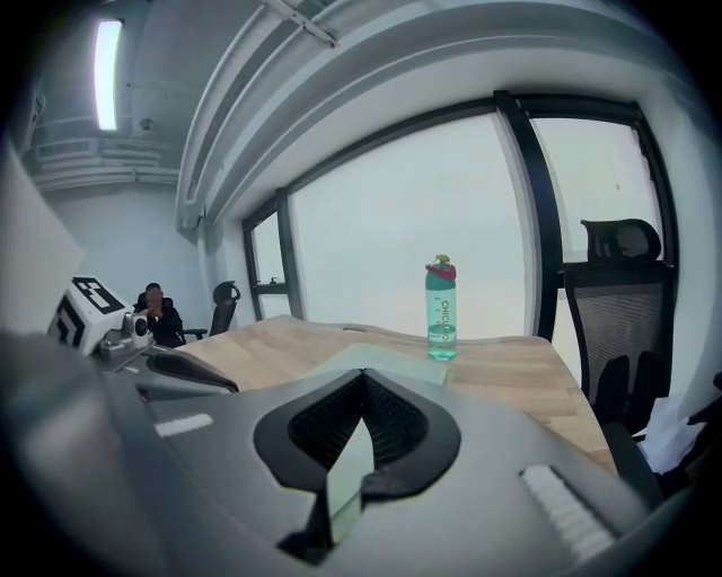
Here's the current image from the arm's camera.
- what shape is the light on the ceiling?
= a long, thin rectangle
- Who's farther from the camera here, the surface at (375, 273) or the surface at (434, 355)?
= surface at (375, 273)
- The surface at (333, 274) farther than the surface at (367, 351) by (metres)? Round it.
= 0.82
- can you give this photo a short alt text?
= a fisheye view over a gripper toward a table with a teal bottle on it, in a room with big windows.
- From the camera's point of view, is the spot at (384, 363) more than 0.5 m away?
= Nope.
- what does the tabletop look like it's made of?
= light wood
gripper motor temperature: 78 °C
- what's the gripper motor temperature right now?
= 78 °C
- Estimate the distance that separates the surface at (333, 274) and the spot at (384, 363). I need it in metres. Round it.
= 0.96
